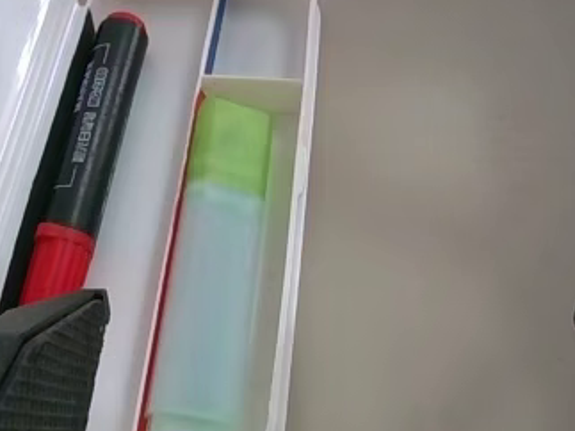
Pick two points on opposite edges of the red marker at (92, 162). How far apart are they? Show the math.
Real size ≈ 1.5 cm
Edge pixels: (66, 155), (113, 168)
Size in the image = √((113 - 66)² + (168 - 155)²) = 49 px
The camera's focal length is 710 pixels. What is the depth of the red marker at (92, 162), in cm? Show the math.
Depth = focal length · real size / size in the image = 710 · 1.5 / 49 = 21.7 cm
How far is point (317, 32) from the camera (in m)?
0.26
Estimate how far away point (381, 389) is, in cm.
20.3
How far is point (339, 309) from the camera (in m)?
0.21
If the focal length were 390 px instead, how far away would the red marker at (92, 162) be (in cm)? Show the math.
Depth = focal length · real size / size in the image = 390 · 1.5 / 49 = 11.9 cm
